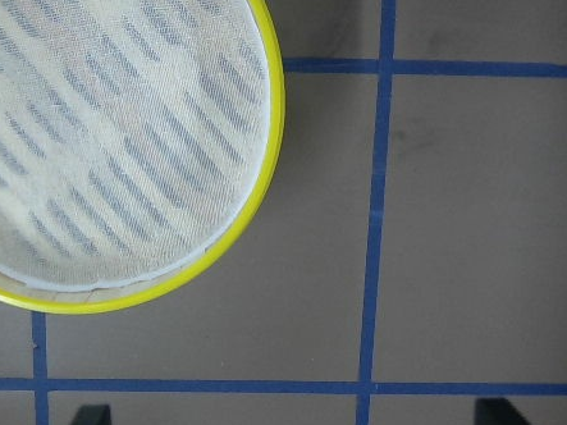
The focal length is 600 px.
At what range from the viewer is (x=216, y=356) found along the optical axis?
1.464ft

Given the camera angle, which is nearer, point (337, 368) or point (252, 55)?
point (252, 55)

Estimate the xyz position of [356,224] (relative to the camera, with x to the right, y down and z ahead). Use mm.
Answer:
(52, 9, 433)

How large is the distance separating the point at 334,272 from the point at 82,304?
0.610 feet

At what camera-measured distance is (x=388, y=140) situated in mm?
421

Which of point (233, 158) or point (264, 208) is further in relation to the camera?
point (264, 208)

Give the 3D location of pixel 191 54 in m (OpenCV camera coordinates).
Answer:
(-0.053, -0.091, 0.337)

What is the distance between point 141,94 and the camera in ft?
1.133

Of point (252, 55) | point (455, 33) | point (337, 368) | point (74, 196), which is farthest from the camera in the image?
point (337, 368)

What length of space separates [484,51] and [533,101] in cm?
5.0

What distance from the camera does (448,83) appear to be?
41.6 centimetres

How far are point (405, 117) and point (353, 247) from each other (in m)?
0.099

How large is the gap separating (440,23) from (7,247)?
31.4 centimetres

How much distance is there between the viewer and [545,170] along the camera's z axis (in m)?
0.435

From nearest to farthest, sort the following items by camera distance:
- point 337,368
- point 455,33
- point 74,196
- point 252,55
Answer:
point 252,55 < point 74,196 < point 455,33 < point 337,368

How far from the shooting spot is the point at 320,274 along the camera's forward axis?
0.439 metres

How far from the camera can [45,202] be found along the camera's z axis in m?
0.349

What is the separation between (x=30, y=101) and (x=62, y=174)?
47mm

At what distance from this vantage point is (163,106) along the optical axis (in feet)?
1.137

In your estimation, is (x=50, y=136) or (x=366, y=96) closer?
(x=50, y=136)

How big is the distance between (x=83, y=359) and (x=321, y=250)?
194mm

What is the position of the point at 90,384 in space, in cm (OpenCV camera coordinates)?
(-14.5, 13.0, 44.4)

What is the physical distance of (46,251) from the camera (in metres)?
0.348
